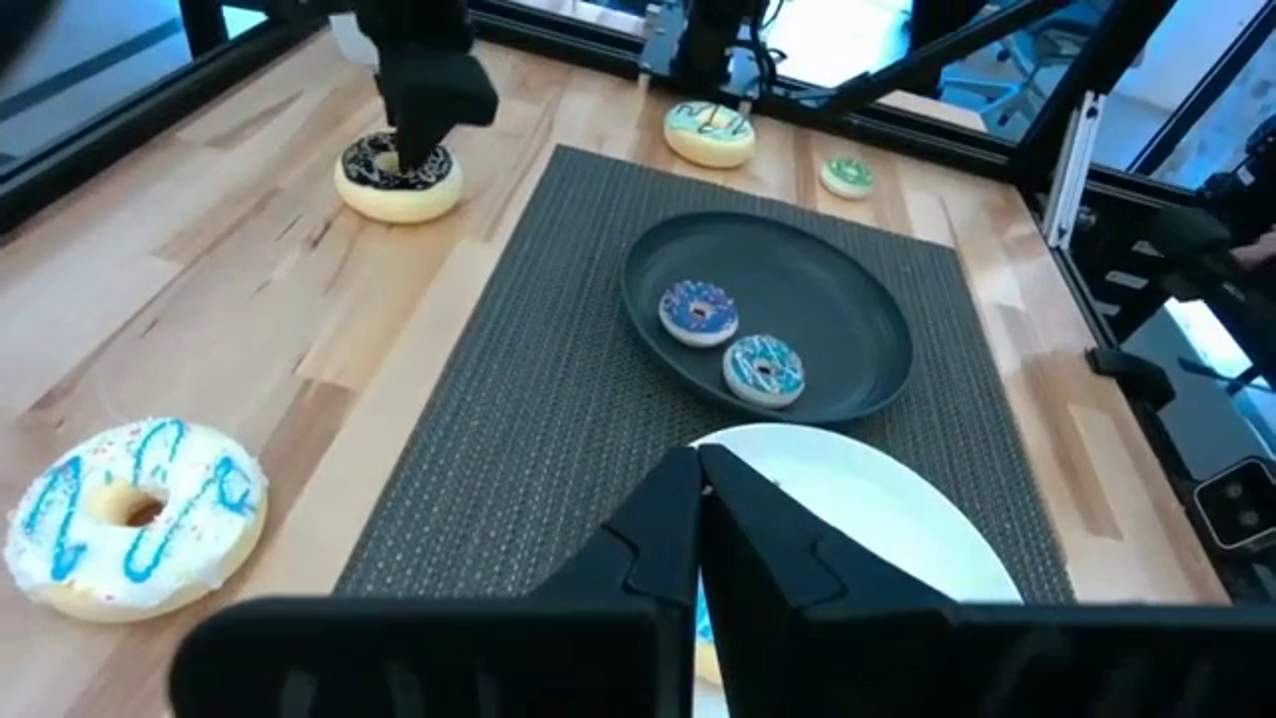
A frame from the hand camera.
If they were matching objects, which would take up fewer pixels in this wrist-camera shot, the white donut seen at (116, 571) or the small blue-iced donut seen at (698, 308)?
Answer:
the small blue-iced donut
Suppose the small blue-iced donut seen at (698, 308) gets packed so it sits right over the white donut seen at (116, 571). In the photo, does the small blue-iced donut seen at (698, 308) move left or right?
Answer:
left
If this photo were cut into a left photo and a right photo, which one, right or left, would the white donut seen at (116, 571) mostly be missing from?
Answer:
right
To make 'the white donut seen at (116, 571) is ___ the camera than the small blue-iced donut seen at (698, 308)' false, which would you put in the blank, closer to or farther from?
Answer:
farther from
